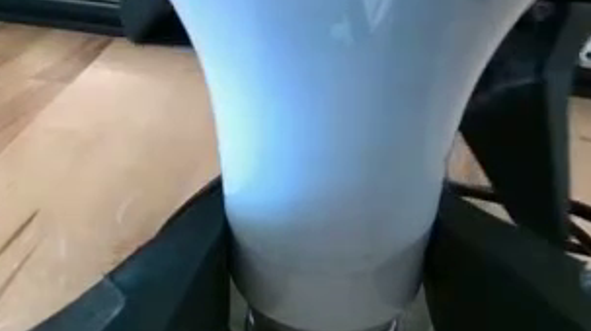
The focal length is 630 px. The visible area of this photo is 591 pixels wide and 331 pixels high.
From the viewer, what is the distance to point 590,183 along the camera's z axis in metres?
0.31

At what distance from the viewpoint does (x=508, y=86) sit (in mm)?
218

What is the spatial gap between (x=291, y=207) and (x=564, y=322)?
35mm

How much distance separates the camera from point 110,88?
1.132 feet

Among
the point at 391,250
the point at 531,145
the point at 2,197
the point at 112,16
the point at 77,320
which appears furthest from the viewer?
the point at 112,16

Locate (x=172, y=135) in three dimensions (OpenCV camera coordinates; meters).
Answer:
(-0.060, -0.015, 0.309)

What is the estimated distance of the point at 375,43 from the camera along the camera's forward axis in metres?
0.07

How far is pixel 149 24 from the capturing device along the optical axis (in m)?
0.16

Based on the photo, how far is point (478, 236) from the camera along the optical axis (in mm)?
87

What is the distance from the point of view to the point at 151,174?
0.908 feet

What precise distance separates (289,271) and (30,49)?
1.118 ft

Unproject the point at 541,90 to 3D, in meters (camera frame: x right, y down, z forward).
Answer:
(0.080, -0.025, 0.209)

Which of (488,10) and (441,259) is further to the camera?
(441,259)

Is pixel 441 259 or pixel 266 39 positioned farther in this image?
pixel 441 259

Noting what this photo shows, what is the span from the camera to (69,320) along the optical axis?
0.07 m

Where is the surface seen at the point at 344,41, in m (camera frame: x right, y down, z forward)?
(0.005, -0.013, 0.068)

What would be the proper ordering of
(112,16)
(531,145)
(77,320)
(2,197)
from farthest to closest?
(112,16) → (2,197) → (531,145) → (77,320)

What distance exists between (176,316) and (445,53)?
4.2 centimetres

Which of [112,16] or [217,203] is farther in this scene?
[112,16]

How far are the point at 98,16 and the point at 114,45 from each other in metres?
0.03

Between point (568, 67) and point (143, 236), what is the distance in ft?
0.53

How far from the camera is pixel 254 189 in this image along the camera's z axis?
8.7 centimetres

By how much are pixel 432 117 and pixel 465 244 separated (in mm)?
20
